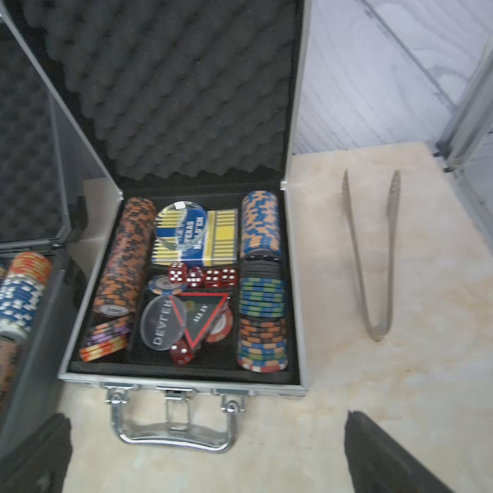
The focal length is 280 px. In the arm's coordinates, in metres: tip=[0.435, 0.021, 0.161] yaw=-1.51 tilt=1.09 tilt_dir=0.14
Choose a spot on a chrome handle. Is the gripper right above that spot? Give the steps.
Chrome handle: at (191, 436)
Where the gripper would land: (240, 444)
Offset right in the image ≈ -0.038 m
Offset up in the image ≈ 0.005 m
Image right, in the arm's axes = (cos(yaw), sin(yaw)) = (cos(-1.51), sin(-1.51)) = (0.061, -0.998)
Image up, in the arm's axes = (-sin(yaw), cos(yaw)) = (0.998, 0.061)
Move = offset right × image right + offset up × image up = -0.038 × (0.061, -0.998) + 0.005 × (0.998, 0.061) = (0.003, 0.038) m
New position = tip + move = (0.435, 0.021) + (0.003, 0.038) = (0.438, 0.059) m
Distance to move = √(0.003² + 0.038²) = 0.038 m
Lined up (within 0.02 m)? 0.038 ≥ 0.02, so no
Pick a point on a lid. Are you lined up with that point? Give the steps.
Lid: at (172, 73)
Where the gripper would land: (240, 444)
Offset right in the image ≈ -0.036 m
Offset up in the image ≈ 0.243 m
Image right, in the arm's axes = (cos(yaw), sin(yaw)) = (cos(-1.51), sin(-1.51)) = (0.061, -0.998)
Image up, in the arm's axes = (-sin(yaw), cos(yaw)) = (0.998, 0.061)
Move = offset right × image right + offset up × image up = -0.036 × (0.061, -0.998) + 0.243 × (0.998, 0.061) = (0.240, 0.051) m
New position = tip + move = (0.435, 0.021) + (0.240, 0.051) = (0.675, 0.072) m
Distance to move = √(0.240² + 0.051²) = 0.245 m
Lined up (within 0.02 m)? 0.245 ≥ 0.02, so no
